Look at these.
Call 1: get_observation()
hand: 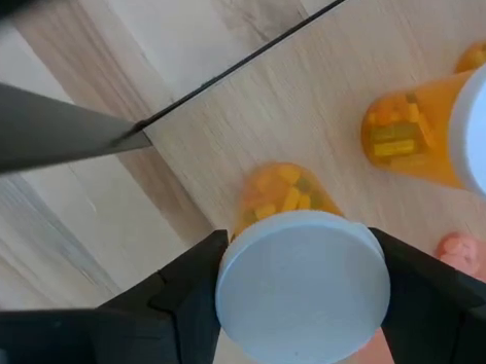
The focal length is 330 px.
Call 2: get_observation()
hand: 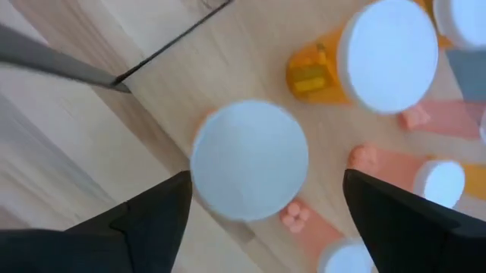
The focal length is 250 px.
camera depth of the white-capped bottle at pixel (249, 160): 3.5 in
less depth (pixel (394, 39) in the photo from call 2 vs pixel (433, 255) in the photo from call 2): Pixel (433, 255) in the photo from call 2
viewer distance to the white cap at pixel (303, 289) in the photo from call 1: 2.9 in
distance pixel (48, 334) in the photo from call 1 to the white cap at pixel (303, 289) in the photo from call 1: 2.1 in
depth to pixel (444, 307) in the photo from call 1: 2.4 in
